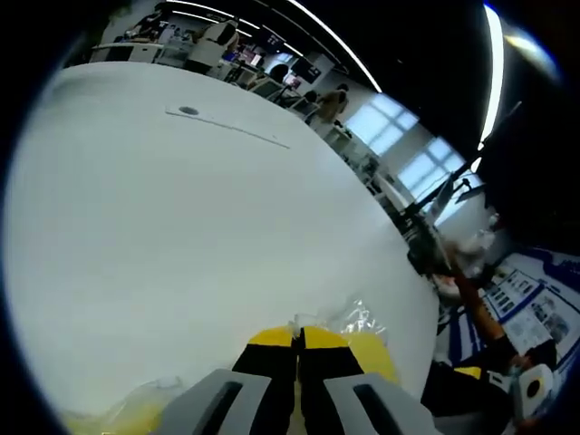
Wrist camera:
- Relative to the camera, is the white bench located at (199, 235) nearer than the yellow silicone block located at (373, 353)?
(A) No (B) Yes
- A
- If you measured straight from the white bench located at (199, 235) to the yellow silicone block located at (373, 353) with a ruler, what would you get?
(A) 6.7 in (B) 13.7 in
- A
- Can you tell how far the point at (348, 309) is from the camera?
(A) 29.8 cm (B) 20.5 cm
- B
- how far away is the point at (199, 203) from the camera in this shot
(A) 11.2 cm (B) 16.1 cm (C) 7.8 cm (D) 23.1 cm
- B
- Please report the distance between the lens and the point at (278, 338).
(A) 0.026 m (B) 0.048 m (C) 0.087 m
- C
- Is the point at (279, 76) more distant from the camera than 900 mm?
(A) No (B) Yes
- B
